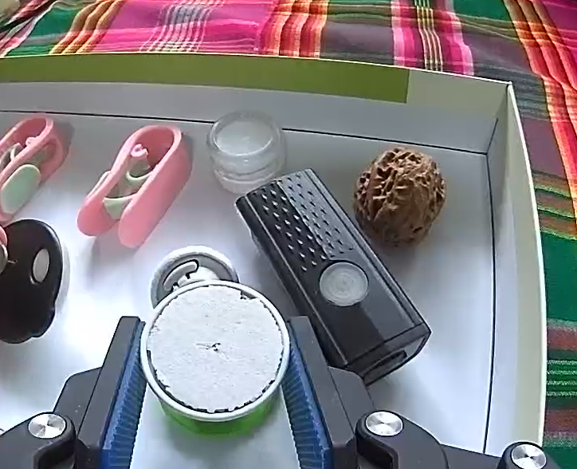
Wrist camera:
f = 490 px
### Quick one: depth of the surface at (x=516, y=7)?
0.260 meters.

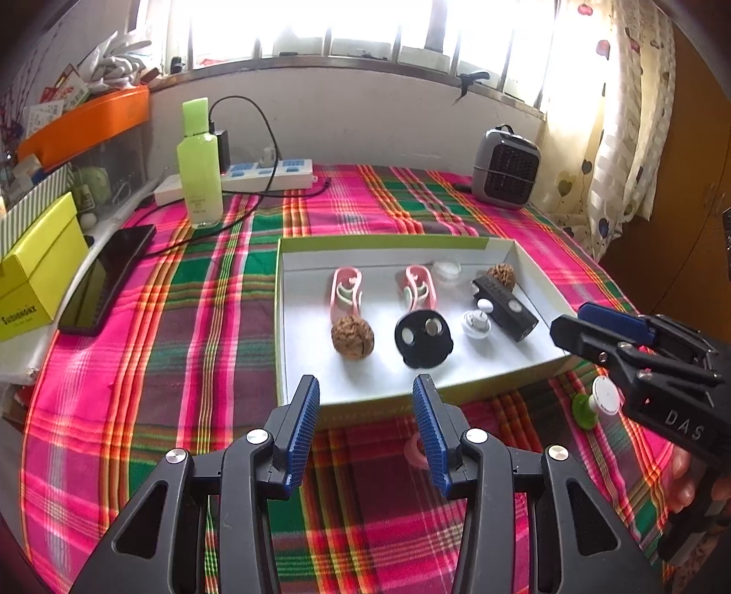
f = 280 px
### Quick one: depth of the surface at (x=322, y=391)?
0.168 meters.

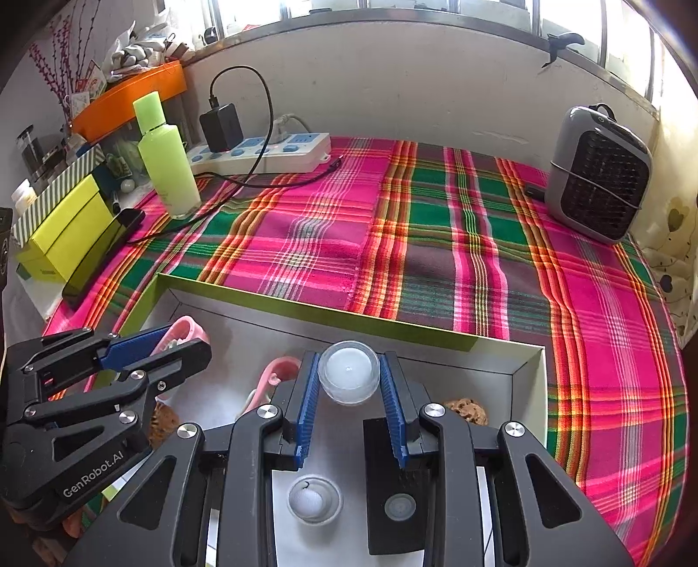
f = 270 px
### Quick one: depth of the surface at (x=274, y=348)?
0.154 meters.

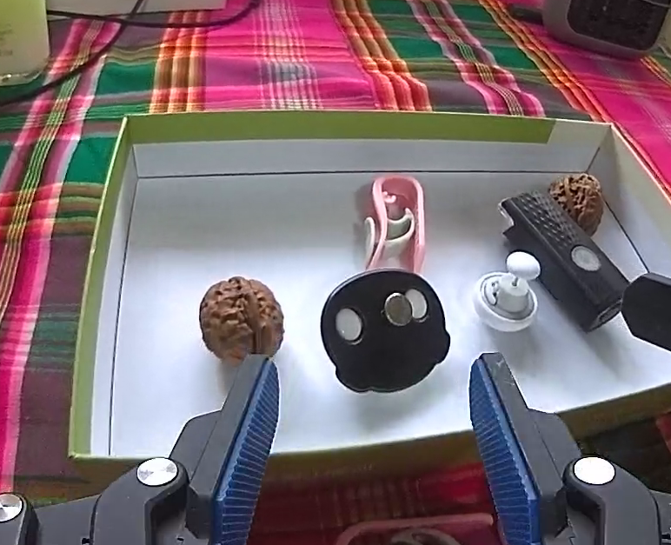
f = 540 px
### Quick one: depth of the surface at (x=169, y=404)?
0.167 meters.

